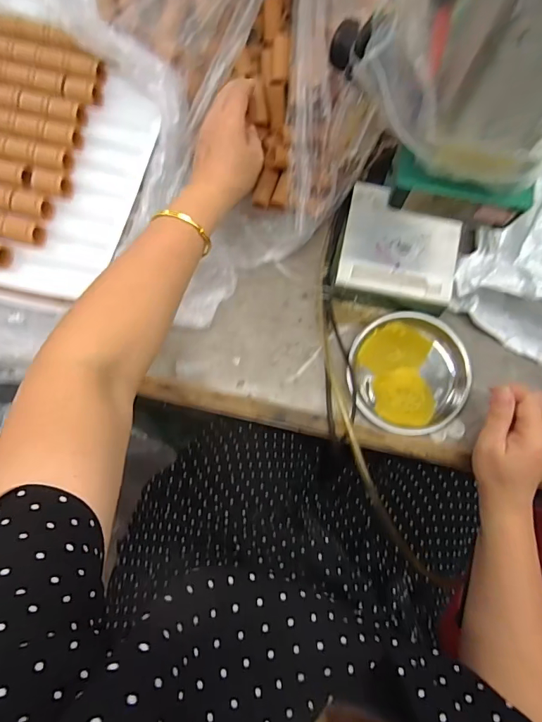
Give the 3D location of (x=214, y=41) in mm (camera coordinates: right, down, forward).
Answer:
(-58, -327, 442)

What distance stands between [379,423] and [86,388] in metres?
0.30

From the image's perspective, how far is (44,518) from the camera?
0.21 metres

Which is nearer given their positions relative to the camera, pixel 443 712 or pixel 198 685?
pixel 198 685

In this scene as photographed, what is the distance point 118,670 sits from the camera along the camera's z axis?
6.06 inches

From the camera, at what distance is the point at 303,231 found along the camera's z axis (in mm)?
487

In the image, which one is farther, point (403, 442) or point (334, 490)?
point (334, 490)

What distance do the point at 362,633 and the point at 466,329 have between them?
0.36 metres

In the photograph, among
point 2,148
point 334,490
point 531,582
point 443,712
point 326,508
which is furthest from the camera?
point 334,490

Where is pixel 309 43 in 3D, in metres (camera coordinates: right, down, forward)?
(0.040, -0.330, 0.451)

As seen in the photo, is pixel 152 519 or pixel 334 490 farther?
pixel 334 490

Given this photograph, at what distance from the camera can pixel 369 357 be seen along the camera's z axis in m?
0.48

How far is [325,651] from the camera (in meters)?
0.22

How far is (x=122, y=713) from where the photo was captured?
0.14 meters

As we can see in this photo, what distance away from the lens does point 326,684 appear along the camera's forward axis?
220 millimetres

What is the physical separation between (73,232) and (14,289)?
0.09 meters

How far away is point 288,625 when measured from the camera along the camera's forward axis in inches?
8.84

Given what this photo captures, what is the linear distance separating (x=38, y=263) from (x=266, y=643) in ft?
1.41

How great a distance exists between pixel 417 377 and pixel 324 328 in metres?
0.12

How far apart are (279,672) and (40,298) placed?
0.43m

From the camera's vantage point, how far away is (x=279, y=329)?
0.50 m

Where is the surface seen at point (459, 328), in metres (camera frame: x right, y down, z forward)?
(0.218, -0.037, 0.498)

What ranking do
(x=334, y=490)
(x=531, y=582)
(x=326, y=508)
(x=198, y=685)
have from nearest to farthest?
1. (x=198, y=685)
2. (x=531, y=582)
3. (x=326, y=508)
4. (x=334, y=490)
